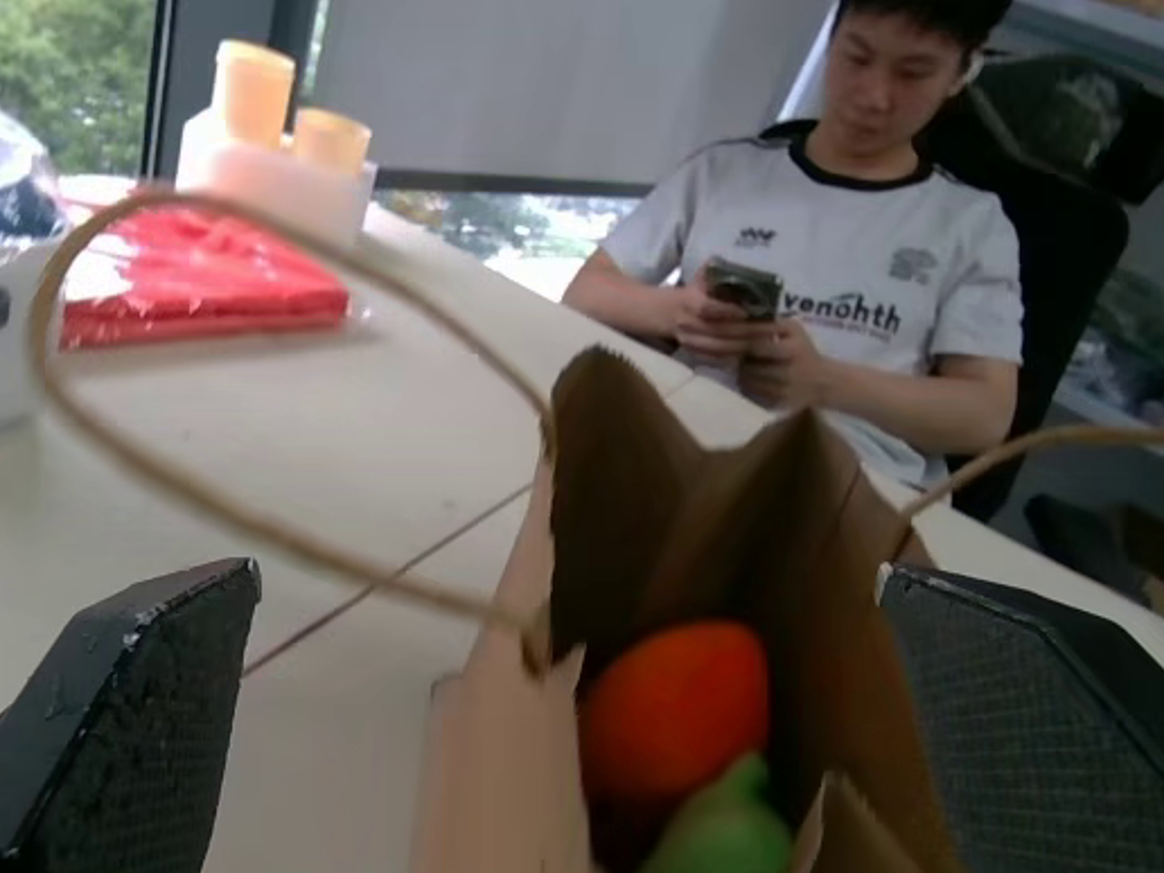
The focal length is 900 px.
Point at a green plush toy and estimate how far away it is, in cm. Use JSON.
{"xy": [720, 860], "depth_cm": 23.5}
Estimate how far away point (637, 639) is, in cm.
31.1
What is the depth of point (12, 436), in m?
0.388
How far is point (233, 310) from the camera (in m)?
0.524
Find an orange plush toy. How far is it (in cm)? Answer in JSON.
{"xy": [675, 709], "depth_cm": 26.3}
